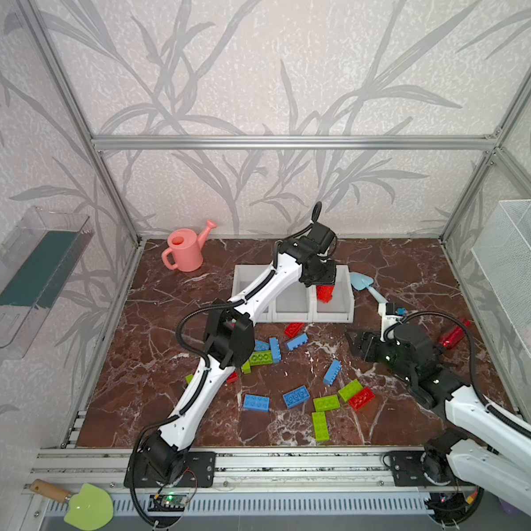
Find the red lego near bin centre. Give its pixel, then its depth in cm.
(293, 330), 96.0 cm
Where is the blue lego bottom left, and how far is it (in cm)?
(251, 402), 83.5 cm
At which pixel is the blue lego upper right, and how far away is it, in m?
(303, 339), 0.936 m
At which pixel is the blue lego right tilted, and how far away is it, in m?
(335, 367), 0.881 m
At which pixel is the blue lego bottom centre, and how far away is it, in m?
(293, 398), 0.837 m
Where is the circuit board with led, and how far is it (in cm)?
(157, 503), 72.4 cm
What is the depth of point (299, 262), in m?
0.708
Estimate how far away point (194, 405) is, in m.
0.647
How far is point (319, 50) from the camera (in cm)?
80.0
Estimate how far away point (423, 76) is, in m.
0.849
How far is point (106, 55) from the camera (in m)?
0.799
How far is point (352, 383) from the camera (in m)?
0.878
